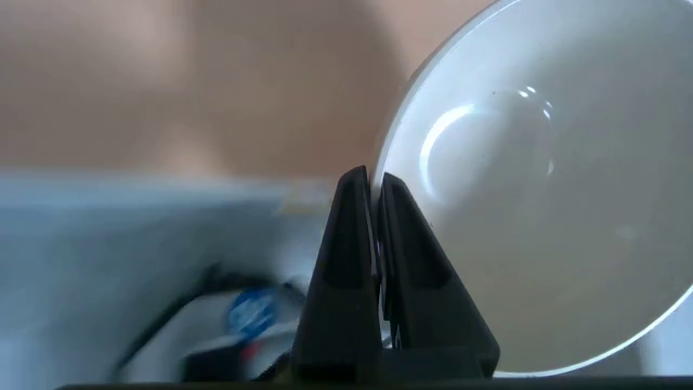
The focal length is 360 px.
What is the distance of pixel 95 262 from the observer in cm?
73.3
